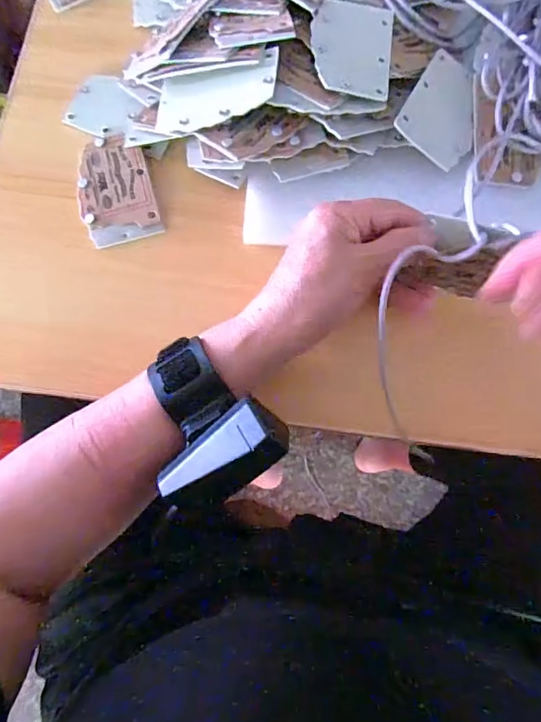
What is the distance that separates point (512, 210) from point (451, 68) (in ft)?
0.379

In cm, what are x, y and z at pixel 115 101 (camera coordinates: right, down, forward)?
(-11.9, -19.9, 35.8)

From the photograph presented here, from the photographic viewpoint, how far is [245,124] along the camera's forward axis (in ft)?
1.031

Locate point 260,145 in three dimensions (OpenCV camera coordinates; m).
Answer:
(-0.007, -0.144, 0.312)

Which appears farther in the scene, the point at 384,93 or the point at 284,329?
the point at 384,93

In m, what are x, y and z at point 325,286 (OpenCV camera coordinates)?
(0.030, -0.041, 0.257)

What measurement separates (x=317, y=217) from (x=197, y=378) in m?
0.113

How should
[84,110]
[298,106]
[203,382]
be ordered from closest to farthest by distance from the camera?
[203,382]
[298,106]
[84,110]

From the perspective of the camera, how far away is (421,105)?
326 millimetres

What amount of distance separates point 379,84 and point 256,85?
8.2cm

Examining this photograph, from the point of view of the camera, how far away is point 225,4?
33.7cm

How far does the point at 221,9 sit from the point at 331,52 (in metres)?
0.089

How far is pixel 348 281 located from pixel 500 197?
15.6 centimetres

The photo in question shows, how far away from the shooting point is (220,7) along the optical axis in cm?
33.6

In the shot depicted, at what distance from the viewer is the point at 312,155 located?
0.329m

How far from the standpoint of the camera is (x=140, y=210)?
1.117 ft

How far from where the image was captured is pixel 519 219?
1.071ft

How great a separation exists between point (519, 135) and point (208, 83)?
219mm

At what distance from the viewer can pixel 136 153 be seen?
1.136 feet

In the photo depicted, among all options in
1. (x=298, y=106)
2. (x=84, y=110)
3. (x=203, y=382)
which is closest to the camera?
(x=203, y=382)

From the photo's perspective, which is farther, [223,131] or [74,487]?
[223,131]

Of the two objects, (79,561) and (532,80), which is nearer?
(79,561)

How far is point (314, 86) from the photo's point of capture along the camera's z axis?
31.0cm
